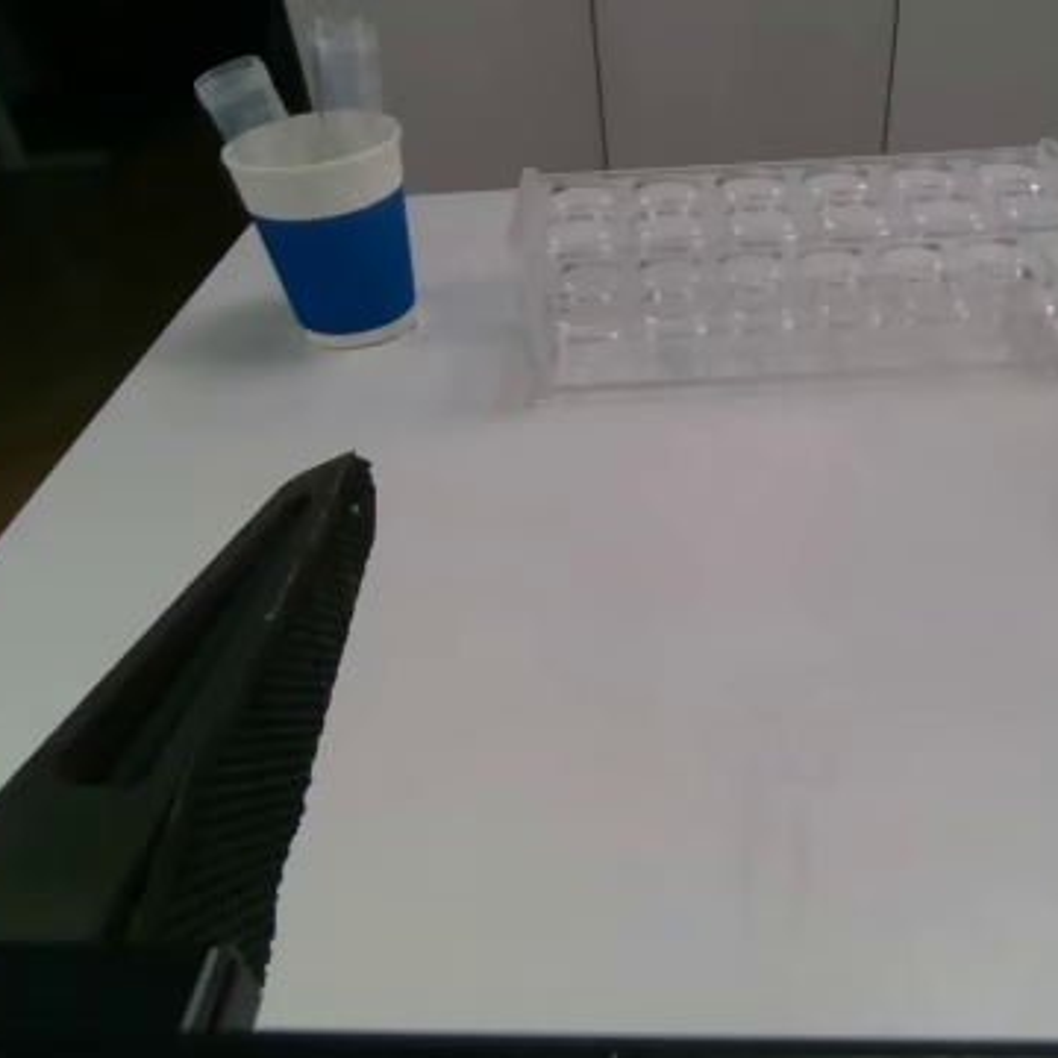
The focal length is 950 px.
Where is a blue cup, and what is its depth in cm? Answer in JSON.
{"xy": [315, 166], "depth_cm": 39.8}
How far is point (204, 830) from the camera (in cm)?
7.5
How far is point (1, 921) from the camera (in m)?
0.063
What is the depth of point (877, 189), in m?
0.402
